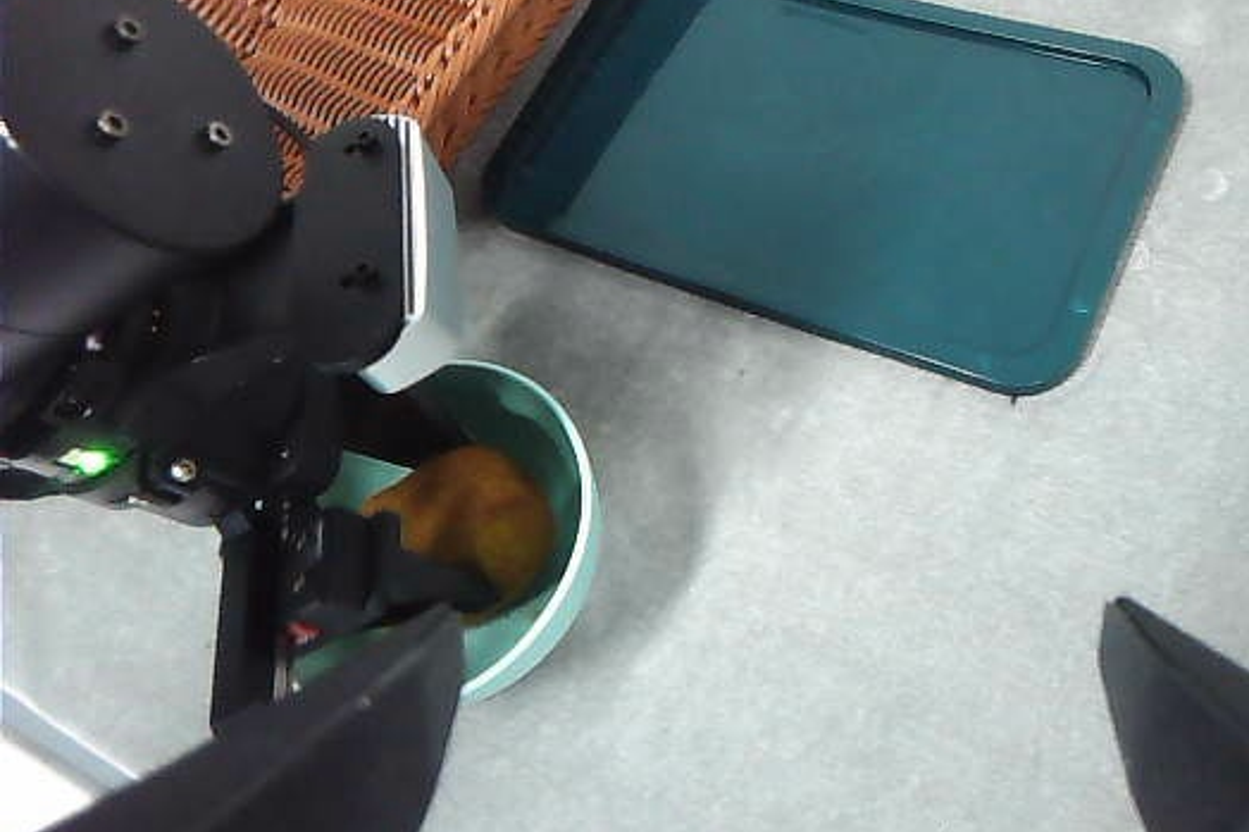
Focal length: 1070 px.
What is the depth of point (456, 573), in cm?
33.7
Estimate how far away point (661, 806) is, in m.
0.350
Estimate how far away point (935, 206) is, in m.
0.426
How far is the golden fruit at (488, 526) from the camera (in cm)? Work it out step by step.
True size ≈ 5.4 cm
Edge pixels: (417, 470), (544, 570)
Apparent size = √((544 - 417)² + (570 - 470)²) = 162 px
Distance = focal length × true size / apparent size = 1070 × 5.4 / 162 = 35.7 cm
